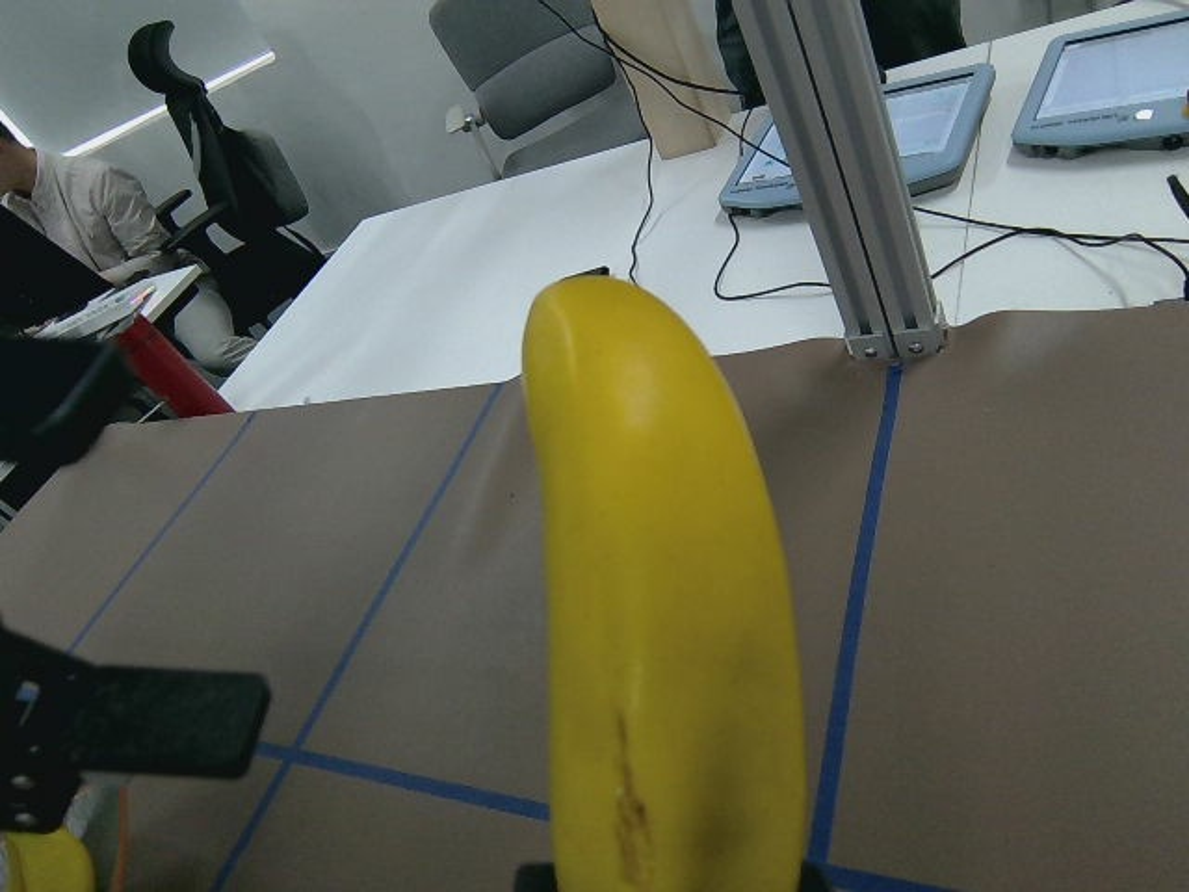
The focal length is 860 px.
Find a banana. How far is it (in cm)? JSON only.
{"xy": [675, 668], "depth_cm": 13.6}
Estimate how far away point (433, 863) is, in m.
0.525
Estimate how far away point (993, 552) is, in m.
0.501
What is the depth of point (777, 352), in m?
0.712
